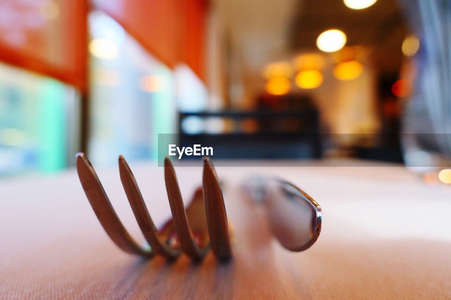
From where the picture was taken, the fork tine seen at (106,208) is about five centimetres away.
